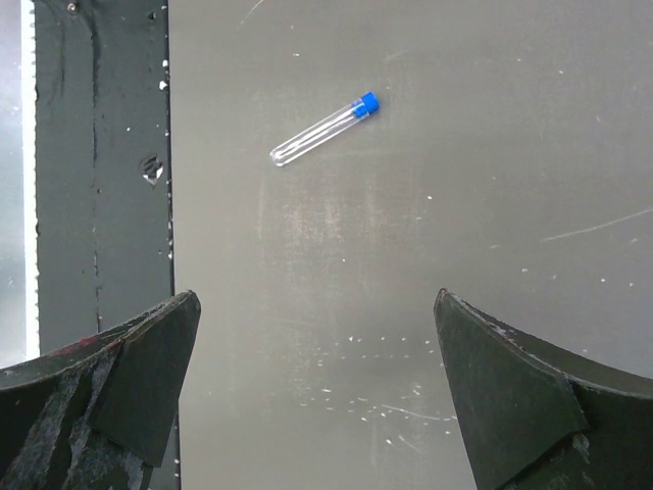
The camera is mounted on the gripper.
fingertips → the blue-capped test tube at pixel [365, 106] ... 17.2 cm
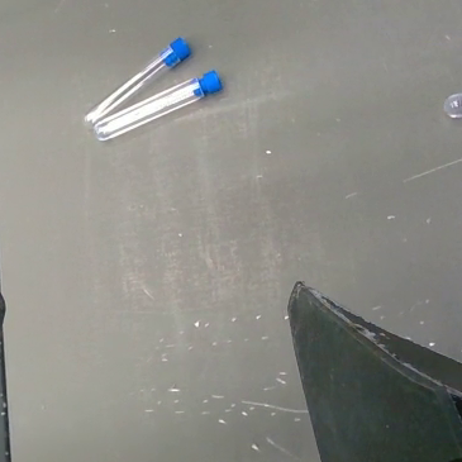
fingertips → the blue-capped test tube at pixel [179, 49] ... 21.7 cm
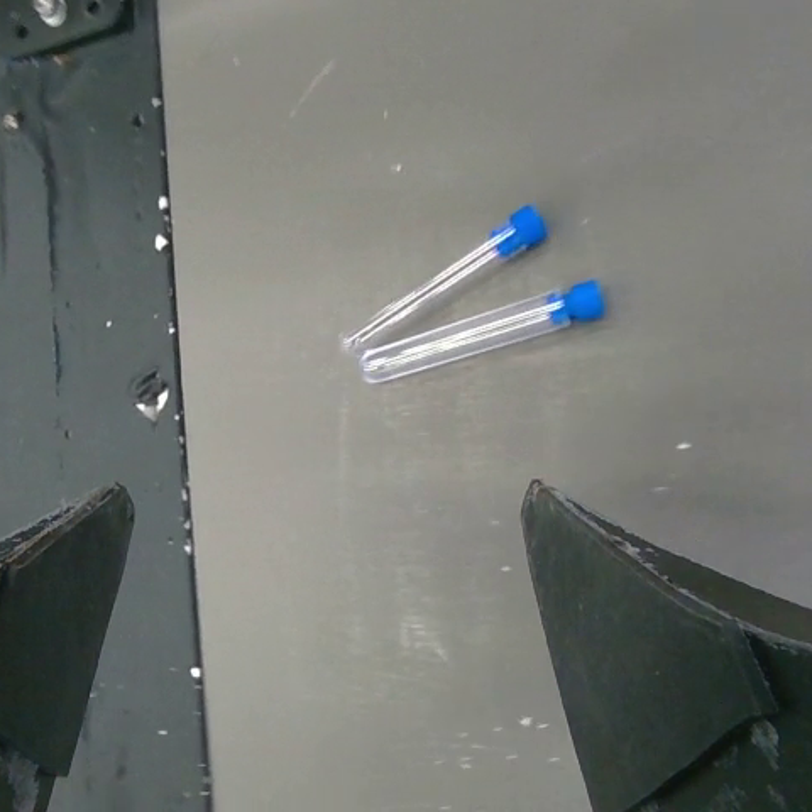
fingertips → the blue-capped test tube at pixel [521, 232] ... 12.9 cm
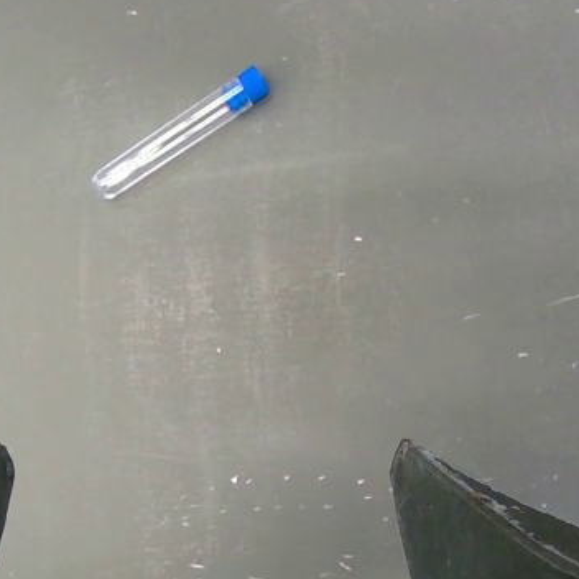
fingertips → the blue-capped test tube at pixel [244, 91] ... 17.7 cm
